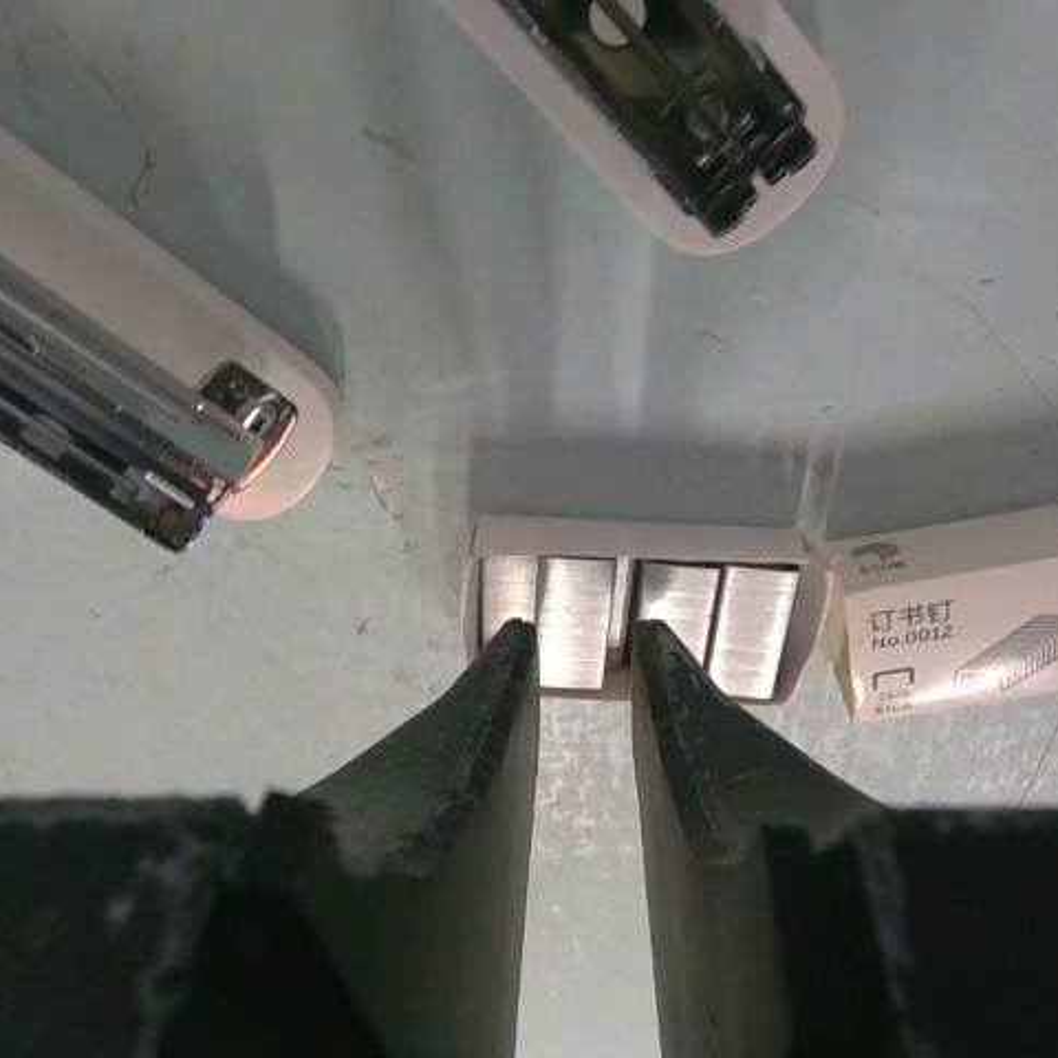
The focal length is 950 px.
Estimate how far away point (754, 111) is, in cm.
10.0
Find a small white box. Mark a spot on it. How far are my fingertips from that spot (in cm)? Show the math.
Where the fingertips would meet: at (582, 644), depth ~ 14.9 cm
Small white box: at (997, 607), depth ~ 15.1 cm
Forward = object depth - fingertip depth = 15.1 - 14.9 = 0.2 cm
Right of the fingertips ~ 6.6 cm
Down from the fingertips ~ -0.6 cm
Distance = sqrt(forward**2 + right**2 + down**2) = sqrt(0.2**2 + 6.6**2 + (-0.6)**2) = 6.6 cm
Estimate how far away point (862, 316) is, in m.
0.143
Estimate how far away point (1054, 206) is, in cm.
13.4
